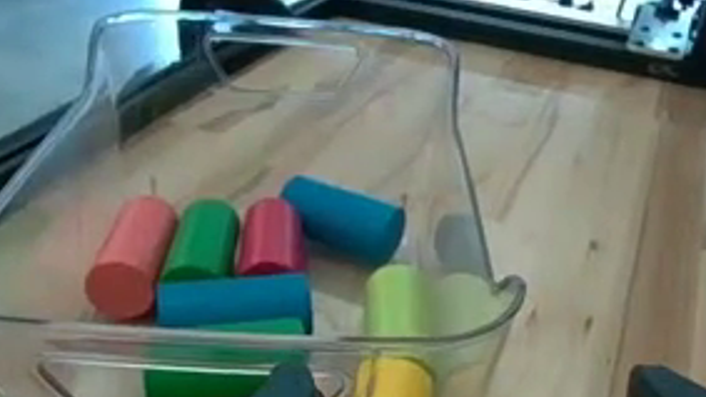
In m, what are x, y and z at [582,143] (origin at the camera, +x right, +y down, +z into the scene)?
(0.165, -0.039, 0.575)

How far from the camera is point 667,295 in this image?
41.0 cm

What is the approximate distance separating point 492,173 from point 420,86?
15.4 cm

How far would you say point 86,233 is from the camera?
43.5cm

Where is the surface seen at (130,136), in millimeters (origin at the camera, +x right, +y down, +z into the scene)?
(-143, -39, 540)

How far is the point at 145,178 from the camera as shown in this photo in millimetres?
488

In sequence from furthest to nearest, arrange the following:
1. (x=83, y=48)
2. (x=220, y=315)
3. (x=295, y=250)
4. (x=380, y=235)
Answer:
1. (x=83, y=48)
2. (x=380, y=235)
3. (x=295, y=250)
4. (x=220, y=315)

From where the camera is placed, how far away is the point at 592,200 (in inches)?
19.71

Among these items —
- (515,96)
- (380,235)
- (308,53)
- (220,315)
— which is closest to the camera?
(220,315)

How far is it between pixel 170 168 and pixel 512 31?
0.386 meters

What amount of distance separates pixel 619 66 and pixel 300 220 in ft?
1.407

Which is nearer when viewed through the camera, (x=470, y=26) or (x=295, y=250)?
(x=295, y=250)

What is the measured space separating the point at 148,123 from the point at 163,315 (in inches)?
9.96

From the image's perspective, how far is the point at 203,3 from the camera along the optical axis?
0.723 m

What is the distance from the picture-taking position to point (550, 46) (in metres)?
0.744

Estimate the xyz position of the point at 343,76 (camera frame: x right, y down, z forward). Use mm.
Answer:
(-7, -98, 666)

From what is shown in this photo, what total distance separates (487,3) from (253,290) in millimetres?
574

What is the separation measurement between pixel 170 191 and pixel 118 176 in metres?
0.036

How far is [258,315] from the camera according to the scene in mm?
332

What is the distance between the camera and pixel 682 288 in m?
0.418

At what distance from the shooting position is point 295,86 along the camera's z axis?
0.637 meters

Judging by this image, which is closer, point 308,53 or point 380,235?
point 380,235

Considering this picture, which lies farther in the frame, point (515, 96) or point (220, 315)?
point (515, 96)
